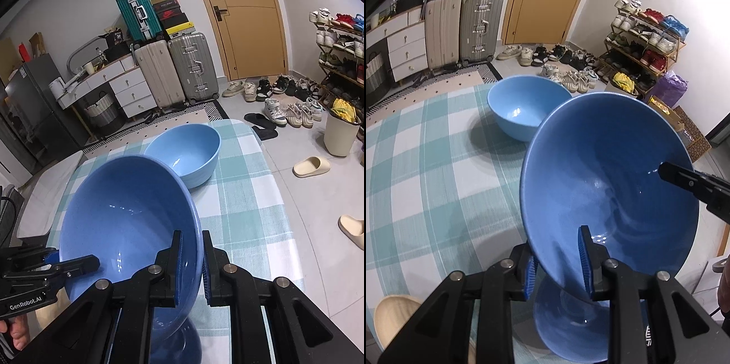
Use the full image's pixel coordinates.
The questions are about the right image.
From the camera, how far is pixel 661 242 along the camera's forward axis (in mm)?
140

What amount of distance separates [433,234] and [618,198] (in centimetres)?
27.8

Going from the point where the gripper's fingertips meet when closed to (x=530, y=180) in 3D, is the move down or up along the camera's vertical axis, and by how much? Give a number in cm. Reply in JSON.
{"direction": "up", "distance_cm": 3.8}

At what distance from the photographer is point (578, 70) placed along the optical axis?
1.48 m

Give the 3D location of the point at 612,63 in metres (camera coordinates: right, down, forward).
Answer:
(0.588, -1.154, 1.282)

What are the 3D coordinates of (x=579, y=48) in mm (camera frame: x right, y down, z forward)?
(370, -1780, 1761)

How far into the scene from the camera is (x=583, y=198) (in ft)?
0.55

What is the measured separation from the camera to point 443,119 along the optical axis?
1.088 feet

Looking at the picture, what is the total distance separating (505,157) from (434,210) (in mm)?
163

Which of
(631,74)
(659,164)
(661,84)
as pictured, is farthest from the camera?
(631,74)

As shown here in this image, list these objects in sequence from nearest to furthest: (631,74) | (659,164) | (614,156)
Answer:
(659,164)
(614,156)
(631,74)

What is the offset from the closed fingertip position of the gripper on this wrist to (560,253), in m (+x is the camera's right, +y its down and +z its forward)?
(-0.001, 0.014, -0.013)

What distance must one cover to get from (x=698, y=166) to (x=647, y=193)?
6.133ft

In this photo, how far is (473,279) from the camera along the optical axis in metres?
0.07

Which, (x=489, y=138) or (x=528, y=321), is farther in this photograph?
(x=489, y=138)

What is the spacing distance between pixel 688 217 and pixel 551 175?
5.66 inches

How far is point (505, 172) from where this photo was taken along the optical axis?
1.003 feet

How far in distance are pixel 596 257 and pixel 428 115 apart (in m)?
0.46

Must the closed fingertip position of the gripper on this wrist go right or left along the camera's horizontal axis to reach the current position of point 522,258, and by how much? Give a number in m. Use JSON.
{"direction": "left", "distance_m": 0.024}

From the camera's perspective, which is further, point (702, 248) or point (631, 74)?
point (631, 74)

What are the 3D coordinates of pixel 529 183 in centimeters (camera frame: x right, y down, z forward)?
(-1.1, 0.1, 10.5)

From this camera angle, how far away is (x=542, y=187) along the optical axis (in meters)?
0.13

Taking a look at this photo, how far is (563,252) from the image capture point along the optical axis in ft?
0.40

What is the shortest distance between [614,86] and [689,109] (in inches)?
32.12

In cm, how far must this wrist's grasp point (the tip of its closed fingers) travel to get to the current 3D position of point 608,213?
7.1

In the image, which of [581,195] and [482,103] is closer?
[581,195]

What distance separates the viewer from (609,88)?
101.4cm
